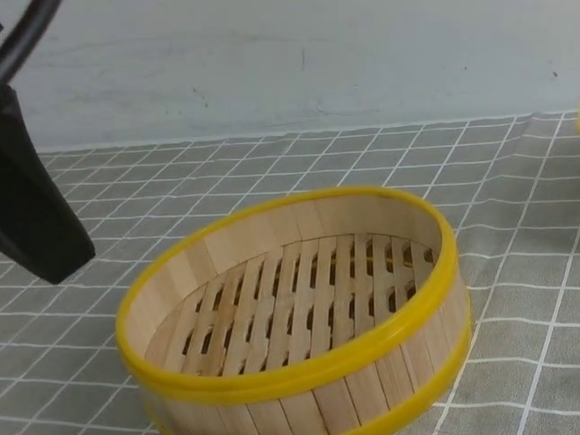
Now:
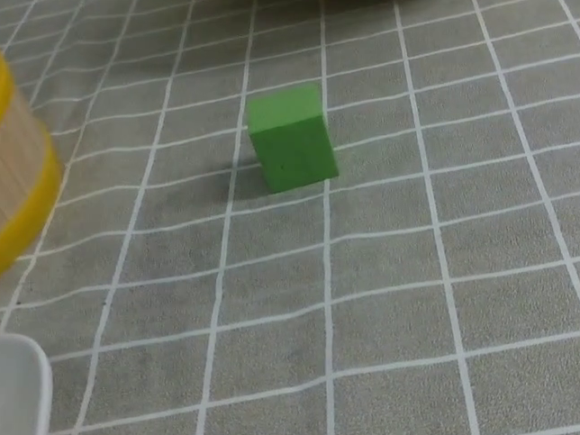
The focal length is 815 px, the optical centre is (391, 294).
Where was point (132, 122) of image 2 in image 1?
[535, 294]
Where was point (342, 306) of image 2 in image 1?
out of view
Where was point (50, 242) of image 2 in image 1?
[460, 396]
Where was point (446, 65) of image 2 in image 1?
out of view
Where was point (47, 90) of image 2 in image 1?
[463, 242]
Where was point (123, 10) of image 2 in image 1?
[532, 171]
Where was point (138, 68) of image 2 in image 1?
[541, 237]
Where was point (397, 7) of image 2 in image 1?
out of view
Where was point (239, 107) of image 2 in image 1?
out of view
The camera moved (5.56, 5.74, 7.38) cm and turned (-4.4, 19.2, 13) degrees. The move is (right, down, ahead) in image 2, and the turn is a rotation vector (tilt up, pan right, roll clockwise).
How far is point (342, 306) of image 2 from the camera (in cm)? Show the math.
In image 1: out of view, so can't triangulate
Depth: about 32.8 cm
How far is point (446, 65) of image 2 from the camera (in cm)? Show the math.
In image 1: out of view, so can't triangulate
Depth: about 46.2 cm
